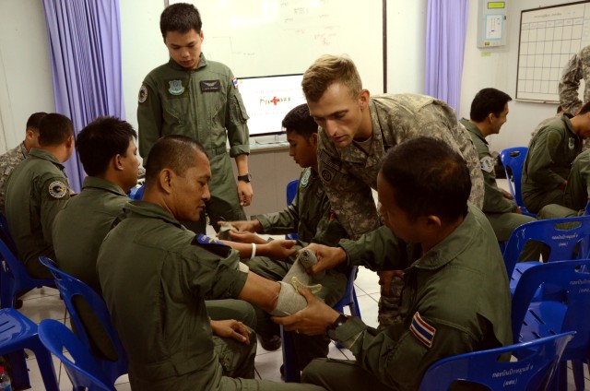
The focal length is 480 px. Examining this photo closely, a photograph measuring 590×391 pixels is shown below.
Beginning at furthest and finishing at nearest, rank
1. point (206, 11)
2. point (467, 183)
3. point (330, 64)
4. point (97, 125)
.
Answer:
point (206, 11) > point (97, 125) > point (330, 64) > point (467, 183)

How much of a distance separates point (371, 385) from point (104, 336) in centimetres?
99

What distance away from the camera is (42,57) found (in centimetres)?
468

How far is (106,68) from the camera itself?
15.3 feet

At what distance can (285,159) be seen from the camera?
4961mm

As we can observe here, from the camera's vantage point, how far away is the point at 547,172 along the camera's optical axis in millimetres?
3254

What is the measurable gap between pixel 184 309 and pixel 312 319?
388 mm

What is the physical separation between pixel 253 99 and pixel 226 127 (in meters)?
1.92

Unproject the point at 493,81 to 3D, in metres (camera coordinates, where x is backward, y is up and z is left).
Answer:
(-6.38, 1.52, -2.65)

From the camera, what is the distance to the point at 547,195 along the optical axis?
335cm

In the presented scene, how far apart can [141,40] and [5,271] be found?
286 centimetres

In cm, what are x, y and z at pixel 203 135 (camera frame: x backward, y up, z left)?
(-290, 37, 56)

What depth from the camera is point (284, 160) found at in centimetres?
496

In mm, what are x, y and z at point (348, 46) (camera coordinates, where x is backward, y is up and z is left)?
(-5410, 1686, -600)

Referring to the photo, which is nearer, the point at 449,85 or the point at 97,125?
the point at 97,125

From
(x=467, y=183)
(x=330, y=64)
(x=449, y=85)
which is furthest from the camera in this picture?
(x=449, y=85)

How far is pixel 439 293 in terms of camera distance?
1119 mm

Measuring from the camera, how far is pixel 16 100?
469cm

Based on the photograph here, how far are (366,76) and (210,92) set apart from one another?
123 inches

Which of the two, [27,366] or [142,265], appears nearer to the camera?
[142,265]

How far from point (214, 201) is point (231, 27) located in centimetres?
272

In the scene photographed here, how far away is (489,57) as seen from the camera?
630cm

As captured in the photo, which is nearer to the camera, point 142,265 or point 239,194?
point 142,265
